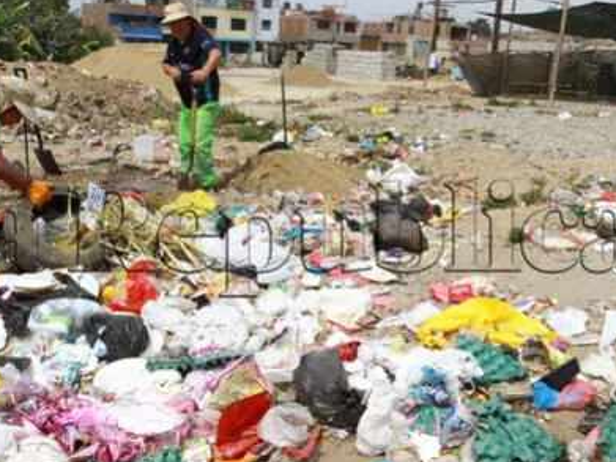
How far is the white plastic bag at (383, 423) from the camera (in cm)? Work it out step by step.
Edges: (392, 384), (366, 456)
True size ≈ 31.3 cm
Size in the image = √((392 − 366)² + (456 − 384)²) = 77 px
Focal length ≈ 670 px
Depth = focal length × true size ÷ size in the image = 670 × 31.3 ÷ 77 = 272.4 cm
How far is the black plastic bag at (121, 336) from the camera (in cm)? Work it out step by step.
Edges: (86, 331), (149, 331)
True size ≈ 31.5 cm
Size in the image = 149 − 86 = 63 px
Depth = focal length × true size ÷ size in the image = 670 × 31.5 ÷ 63 = 335.0 cm
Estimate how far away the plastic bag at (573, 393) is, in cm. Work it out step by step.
Edges: (558, 394), (598, 394)
True size ≈ 18.4 cm
Size in the image = 598 − 558 = 40 px
Depth = focal length × true size ÷ size in the image = 670 × 18.4 ÷ 40 = 308.2 cm
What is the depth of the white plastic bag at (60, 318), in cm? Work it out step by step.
Edges: (30, 311), (103, 311)
True size ≈ 38.3 cm
Size in the image = 103 − 30 = 73 px
Depth = focal length × true size ÷ size in the image = 670 × 38.3 ÷ 73 = 351.5 cm
